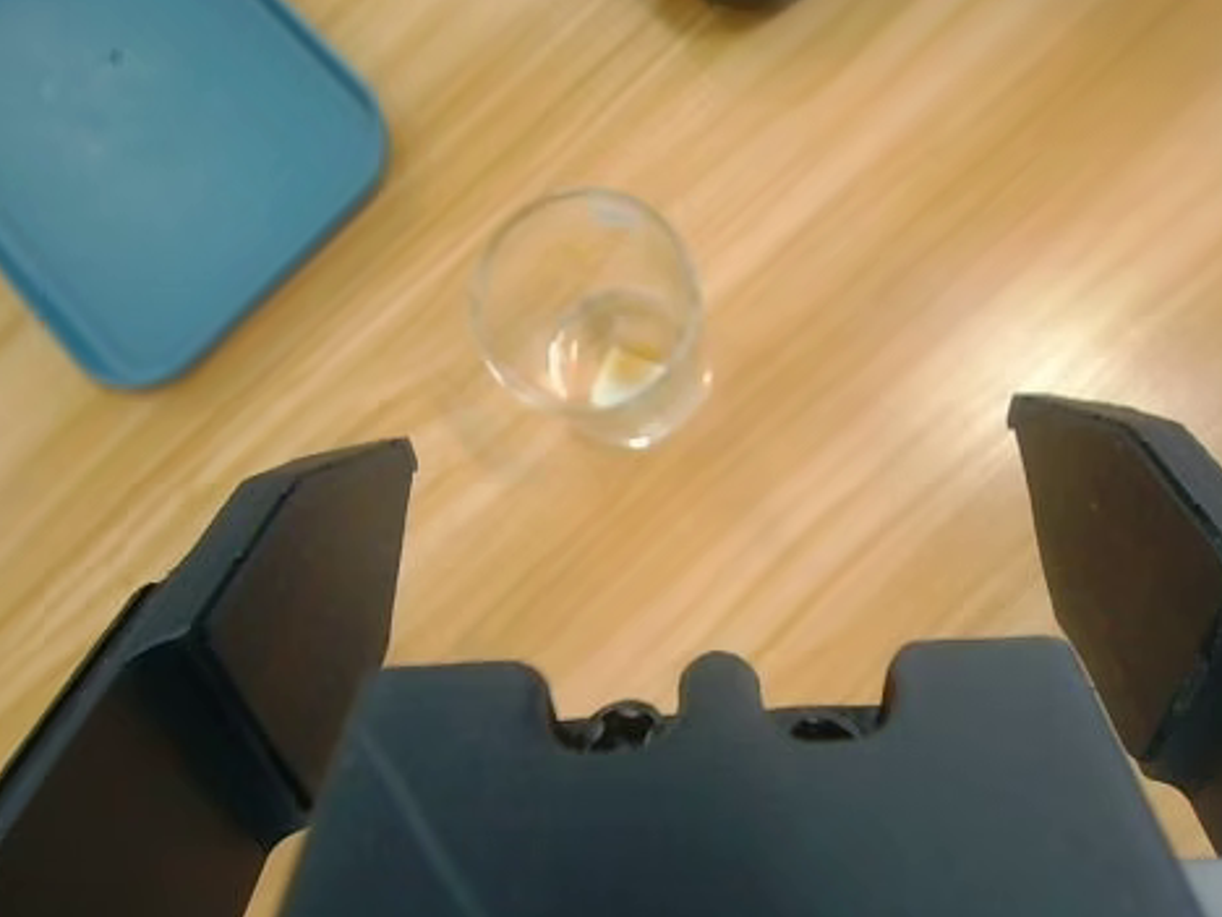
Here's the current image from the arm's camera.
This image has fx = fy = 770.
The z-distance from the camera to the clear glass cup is 12.6 in.
